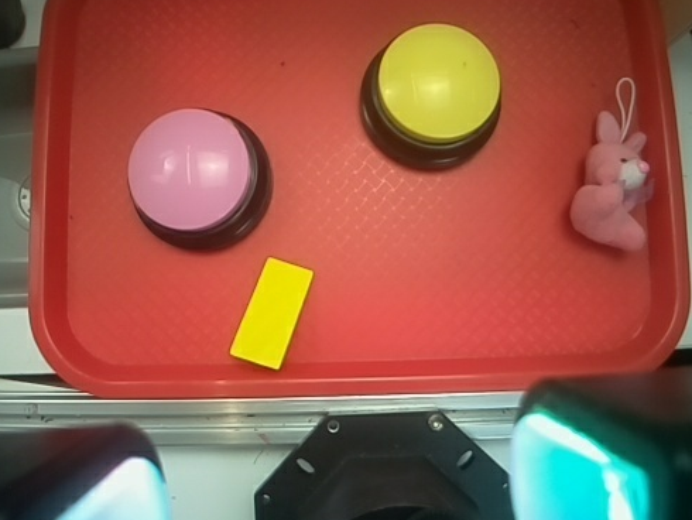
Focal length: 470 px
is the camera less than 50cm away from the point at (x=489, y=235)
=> yes
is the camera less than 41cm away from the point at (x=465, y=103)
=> yes
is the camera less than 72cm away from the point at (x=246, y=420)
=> yes
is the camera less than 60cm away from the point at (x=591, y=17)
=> yes
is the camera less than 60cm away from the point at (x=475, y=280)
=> yes
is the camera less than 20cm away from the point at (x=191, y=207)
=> no
